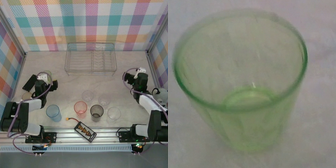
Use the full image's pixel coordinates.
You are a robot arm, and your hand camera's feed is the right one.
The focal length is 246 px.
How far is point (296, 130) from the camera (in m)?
0.193
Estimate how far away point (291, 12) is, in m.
0.286
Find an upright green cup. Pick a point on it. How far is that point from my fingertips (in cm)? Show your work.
Where the fingertips would meet: pixel (288, 166), depth ≈ 9.3 cm
Upright green cup: pixel (241, 80), depth ≈ 21.2 cm
Ahead = object depth - fingertip depth = 21.2 - 9.3 = 11.9 cm
Right of the fingertips ≈ -4.0 cm
Down from the fingertips ≈ -3.0 cm
Total distance = sqrt(ahead^2 + right^2 + down^2) = sqrt(11.9^2 + (-4.0)^2 + (-3.0)^2) = 12.9 cm
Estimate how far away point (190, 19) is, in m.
0.269
